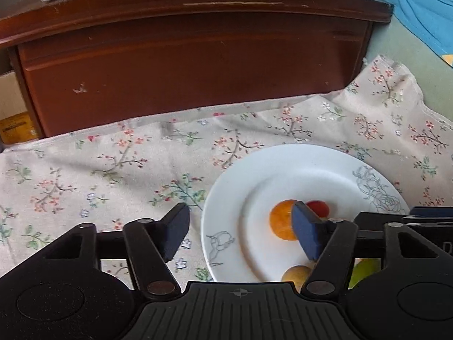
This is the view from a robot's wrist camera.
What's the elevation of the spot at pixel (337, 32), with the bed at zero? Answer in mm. Its height is 102 millimeters.
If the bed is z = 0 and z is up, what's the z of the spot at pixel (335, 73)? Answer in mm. Its height is 38 millimeters.
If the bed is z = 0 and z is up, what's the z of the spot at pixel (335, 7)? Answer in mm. It's 140 millimeters up.
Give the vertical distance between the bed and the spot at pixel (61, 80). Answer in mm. Its height is 77 millimeters.
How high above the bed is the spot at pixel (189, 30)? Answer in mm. Its height is 109 millimeters.
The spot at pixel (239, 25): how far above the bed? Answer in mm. It's 110 millimeters up.
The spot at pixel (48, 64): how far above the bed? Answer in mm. It's 98 millimeters up.
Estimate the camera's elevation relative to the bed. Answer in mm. The camera is at 210 millimeters.
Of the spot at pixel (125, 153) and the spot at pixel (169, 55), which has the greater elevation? The spot at pixel (169, 55) is higher.
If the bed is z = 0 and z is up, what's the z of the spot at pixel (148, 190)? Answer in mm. Its height is 0 millimeters.
